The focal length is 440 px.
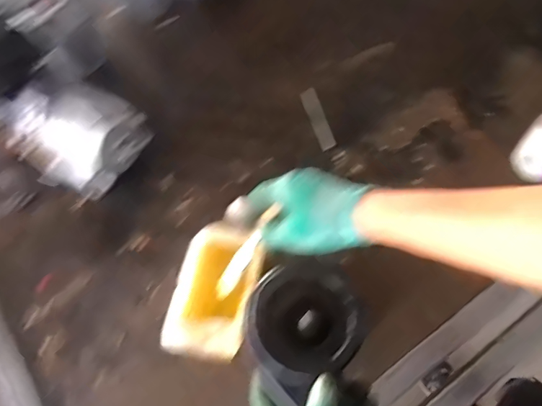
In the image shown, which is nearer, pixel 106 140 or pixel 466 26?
pixel 106 140

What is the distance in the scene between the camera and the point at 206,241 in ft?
1.91

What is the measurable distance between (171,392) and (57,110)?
41.2 centimetres

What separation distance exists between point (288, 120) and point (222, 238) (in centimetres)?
26.2

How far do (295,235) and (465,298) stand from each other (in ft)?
0.98

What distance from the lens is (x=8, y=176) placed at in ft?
2.37

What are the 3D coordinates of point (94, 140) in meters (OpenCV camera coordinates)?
(-0.244, -0.087, 0.640)

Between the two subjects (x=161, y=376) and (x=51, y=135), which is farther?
(x=51, y=135)

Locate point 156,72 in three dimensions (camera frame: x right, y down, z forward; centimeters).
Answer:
(-20.1, -23.3, 80.7)

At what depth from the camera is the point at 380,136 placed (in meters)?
0.73

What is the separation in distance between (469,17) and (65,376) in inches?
37.19

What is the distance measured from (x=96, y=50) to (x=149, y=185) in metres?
0.26

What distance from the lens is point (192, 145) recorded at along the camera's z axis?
750 millimetres

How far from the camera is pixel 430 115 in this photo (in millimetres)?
715

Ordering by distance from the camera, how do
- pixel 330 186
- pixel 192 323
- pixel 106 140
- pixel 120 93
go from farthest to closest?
pixel 120 93 → pixel 106 140 → pixel 192 323 → pixel 330 186

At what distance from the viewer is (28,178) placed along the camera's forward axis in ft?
2.34

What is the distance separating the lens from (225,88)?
0.78 m

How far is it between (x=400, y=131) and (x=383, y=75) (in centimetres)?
10.7

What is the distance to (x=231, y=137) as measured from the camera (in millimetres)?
745

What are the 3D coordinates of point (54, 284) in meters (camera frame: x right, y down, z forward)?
(-0.301, 0.115, 0.643)

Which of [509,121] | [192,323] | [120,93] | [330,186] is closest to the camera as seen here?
[330,186]

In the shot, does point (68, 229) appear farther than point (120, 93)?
No

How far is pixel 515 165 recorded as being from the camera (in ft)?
2.15
